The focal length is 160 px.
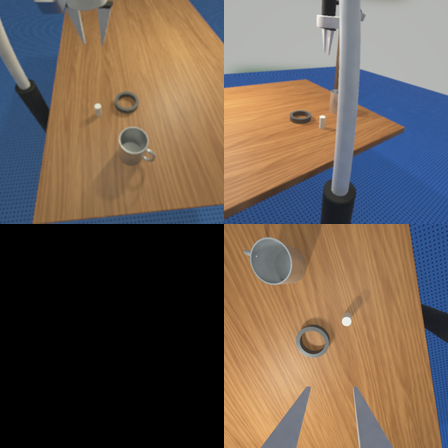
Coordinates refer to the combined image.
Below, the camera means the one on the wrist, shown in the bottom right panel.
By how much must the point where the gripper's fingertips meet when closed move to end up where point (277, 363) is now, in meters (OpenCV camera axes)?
(-0.194, 0.042, 0.375)

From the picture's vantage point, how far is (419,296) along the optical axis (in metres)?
0.423

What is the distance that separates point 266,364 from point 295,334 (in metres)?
0.161

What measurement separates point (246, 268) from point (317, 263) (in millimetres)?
198

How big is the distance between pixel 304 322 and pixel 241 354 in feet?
0.834

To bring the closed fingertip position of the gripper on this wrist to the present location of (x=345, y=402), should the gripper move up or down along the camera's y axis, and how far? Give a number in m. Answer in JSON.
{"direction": "down", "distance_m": 0.188}

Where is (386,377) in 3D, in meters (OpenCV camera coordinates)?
(0.167, 0.136, 0.518)

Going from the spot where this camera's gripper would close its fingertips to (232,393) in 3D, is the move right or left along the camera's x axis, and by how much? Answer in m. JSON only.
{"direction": "left", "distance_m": 0.390}

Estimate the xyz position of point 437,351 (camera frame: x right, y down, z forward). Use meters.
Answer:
(0.882, 0.131, 1.369)

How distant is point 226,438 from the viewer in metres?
0.690

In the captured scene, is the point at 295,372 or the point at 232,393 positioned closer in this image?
the point at 295,372

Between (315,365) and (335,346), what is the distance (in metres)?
0.098

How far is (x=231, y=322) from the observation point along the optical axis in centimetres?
49.2

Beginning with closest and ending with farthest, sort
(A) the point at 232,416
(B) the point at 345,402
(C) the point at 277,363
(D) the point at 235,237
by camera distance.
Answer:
(D) the point at 235,237 → (C) the point at 277,363 → (B) the point at 345,402 → (A) the point at 232,416

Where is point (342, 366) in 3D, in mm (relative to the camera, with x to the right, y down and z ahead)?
(20, 101, 517)

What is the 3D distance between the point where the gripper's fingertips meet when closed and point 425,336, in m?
0.406

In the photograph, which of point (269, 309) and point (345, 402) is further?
point (345, 402)

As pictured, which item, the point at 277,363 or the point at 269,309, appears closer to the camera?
the point at 269,309

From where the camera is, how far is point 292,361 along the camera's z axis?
0.525 metres

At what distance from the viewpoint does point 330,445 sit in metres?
0.654

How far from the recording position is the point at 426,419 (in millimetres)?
568

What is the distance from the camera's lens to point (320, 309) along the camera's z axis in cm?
45.6

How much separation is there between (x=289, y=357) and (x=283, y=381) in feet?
0.332

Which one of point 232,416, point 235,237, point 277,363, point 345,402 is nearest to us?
point 235,237

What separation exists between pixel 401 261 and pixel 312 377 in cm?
43.7

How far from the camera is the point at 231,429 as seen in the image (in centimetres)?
66.7

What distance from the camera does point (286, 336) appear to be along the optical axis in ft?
1.622
